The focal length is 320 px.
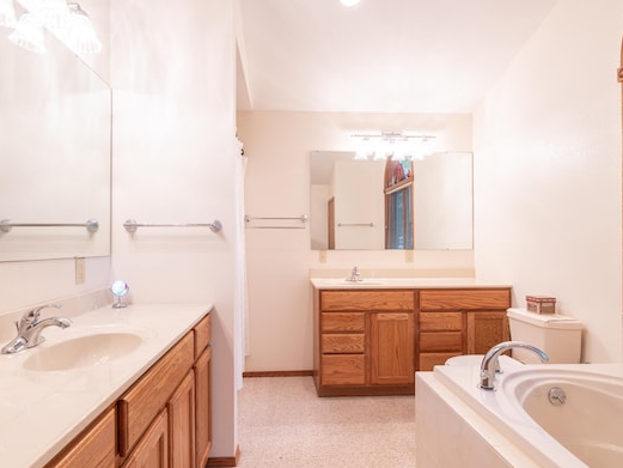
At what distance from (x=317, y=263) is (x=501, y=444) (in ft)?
6.55

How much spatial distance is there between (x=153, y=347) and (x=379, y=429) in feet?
5.40

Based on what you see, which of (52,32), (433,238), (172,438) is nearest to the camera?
(172,438)

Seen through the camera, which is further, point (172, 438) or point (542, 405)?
point (542, 405)

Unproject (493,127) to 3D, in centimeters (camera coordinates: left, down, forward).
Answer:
(-148, -87, 276)

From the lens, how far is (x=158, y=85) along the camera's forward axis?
168 centimetres

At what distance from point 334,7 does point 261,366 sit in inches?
108

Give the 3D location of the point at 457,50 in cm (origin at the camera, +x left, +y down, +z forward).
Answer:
(-104, -132, 243)

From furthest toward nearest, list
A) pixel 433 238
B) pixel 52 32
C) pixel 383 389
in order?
pixel 433 238, pixel 383 389, pixel 52 32

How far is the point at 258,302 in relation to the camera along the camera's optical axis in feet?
9.18

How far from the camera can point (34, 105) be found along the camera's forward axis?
4.00 feet

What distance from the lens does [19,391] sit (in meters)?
0.66

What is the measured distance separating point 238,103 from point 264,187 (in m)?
0.72

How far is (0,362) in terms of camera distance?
828 mm

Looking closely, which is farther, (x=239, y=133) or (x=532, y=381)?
(x=239, y=133)

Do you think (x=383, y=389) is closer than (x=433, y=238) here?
Yes

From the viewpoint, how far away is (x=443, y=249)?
3.02m

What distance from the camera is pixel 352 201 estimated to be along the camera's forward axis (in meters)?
2.97

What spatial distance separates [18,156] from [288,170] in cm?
198

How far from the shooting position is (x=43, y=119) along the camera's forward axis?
1.27m

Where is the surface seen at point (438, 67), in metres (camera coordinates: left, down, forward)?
(-0.96, -1.27, 2.55)

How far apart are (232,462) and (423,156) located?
277 cm

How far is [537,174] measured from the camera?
2238 mm
